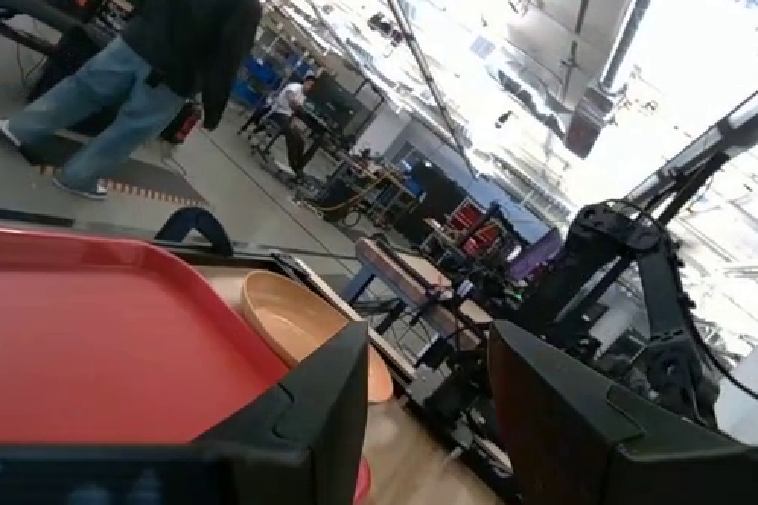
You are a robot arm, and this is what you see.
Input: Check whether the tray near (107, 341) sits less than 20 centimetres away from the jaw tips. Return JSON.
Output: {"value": false}
